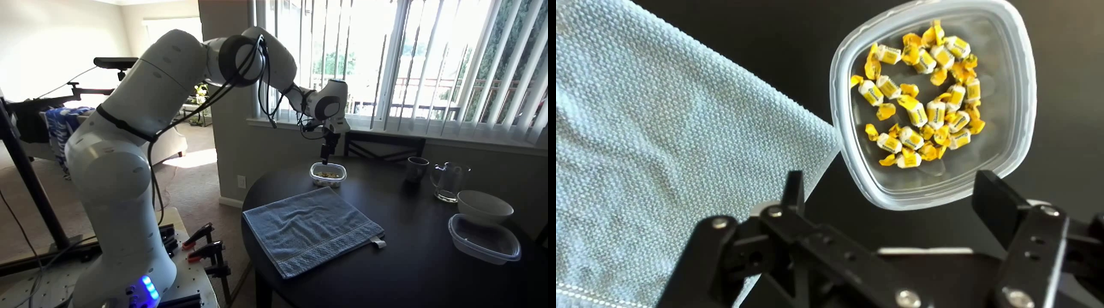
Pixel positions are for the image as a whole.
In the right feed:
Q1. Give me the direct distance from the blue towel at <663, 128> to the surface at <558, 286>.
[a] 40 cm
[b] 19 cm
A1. [b] 19 cm

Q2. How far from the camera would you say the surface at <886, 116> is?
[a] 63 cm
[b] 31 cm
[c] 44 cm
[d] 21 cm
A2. [b] 31 cm

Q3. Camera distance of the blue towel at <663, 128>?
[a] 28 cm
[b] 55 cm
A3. [a] 28 cm

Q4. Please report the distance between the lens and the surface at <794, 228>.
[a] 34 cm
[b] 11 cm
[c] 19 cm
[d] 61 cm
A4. [b] 11 cm

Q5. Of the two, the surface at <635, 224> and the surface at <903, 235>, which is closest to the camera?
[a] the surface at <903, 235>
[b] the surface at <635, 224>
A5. [b] the surface at <635, 224>

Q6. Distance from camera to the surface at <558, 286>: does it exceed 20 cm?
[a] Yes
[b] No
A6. [a] Yes

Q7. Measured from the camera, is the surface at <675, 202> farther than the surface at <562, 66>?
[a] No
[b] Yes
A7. [b] Yes

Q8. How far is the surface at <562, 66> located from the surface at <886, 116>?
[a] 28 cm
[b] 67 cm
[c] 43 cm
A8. [a] 28 cm

